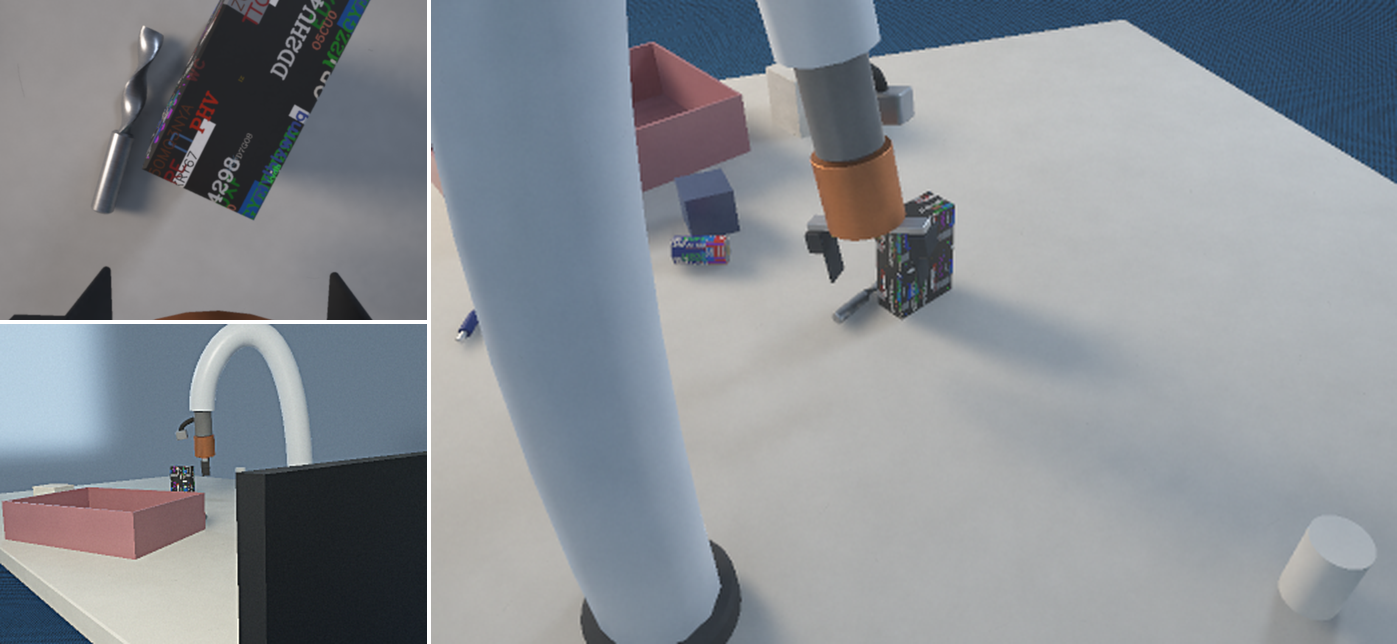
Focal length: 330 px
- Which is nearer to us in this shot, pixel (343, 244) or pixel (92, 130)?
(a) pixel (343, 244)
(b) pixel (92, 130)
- b
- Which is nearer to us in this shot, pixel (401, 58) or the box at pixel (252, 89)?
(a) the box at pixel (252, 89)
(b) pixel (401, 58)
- a
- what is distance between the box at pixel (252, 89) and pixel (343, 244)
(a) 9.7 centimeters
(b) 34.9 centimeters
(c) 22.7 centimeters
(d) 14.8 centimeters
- d
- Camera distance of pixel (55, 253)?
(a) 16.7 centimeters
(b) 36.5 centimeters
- a
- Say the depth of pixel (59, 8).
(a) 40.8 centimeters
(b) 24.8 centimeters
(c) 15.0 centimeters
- c
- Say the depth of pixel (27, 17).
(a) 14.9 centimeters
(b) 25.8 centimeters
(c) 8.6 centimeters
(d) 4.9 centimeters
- a
